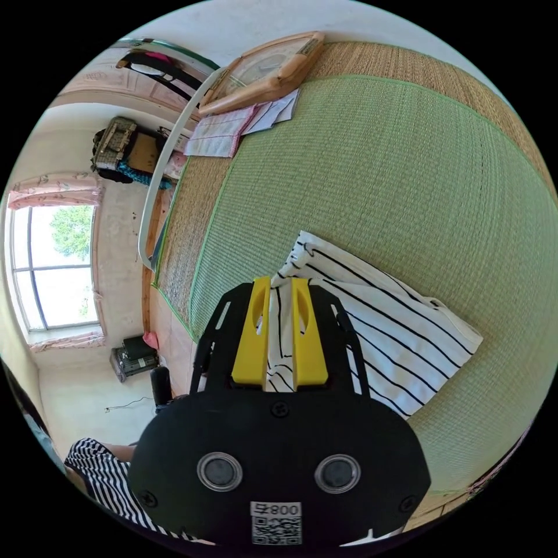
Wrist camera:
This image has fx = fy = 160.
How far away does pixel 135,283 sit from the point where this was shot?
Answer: Somewhere near 210.5 centimetres.
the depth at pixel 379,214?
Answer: Looks like 18.1 centimetres.
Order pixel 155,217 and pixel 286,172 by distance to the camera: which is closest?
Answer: Pixel 286,172 is nearer the lens.
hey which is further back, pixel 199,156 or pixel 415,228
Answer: Pixel 199,156 is further away.
